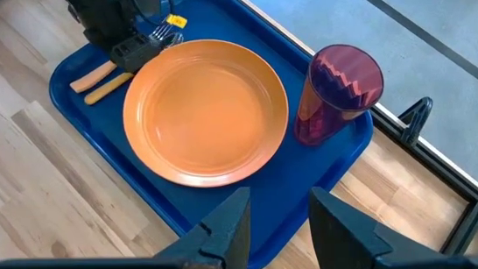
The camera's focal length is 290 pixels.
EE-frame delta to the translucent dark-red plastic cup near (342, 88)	right by 0.089 metres, up by 0.007 metres, forward by 0.236 metres
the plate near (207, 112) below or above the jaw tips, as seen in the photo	above
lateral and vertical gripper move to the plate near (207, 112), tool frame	left by 0.091 metres, down by 0.050 metres
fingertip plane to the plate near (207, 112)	0.358 metres
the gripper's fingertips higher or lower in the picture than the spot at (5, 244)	higher
